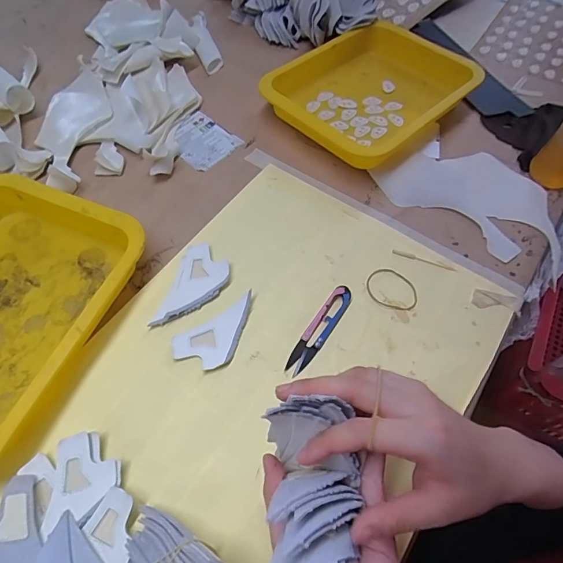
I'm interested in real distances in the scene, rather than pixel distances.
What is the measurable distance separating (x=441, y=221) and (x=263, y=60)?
0.37 m

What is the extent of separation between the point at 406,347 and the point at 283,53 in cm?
48.2

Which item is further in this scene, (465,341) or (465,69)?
(465,69)

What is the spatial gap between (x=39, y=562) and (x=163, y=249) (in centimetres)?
27.4

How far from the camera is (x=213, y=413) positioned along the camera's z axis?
34.6 cm

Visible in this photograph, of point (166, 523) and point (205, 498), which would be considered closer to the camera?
point (166, 523)

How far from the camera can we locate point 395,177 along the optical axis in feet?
1.55

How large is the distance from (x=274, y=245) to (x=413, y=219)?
0.528ft

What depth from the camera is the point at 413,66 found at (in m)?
0.56

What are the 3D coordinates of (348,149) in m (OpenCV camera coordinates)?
(0.073, -0.144, 0.438)

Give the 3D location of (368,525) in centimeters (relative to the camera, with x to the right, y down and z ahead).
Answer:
(4.8, 13.6, 22.4)

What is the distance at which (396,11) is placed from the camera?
706mm

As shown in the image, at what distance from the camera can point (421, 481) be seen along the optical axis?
244 mm

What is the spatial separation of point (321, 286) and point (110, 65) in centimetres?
40.6

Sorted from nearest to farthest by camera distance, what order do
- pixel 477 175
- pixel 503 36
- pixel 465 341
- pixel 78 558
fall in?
pixel 78 558, pixel 465 341, pixel 477 175, pixel 503 36

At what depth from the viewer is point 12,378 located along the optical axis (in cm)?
35.1

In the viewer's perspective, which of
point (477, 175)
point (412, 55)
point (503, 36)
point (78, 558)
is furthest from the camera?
point (503, 36)

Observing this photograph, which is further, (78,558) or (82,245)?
(82,245)

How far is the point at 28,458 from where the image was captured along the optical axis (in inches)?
12.66

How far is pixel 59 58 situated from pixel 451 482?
0.68 m

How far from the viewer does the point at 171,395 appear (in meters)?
0.35

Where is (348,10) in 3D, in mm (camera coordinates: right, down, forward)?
(94, -382, 566)

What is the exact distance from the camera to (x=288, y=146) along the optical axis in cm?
50.8
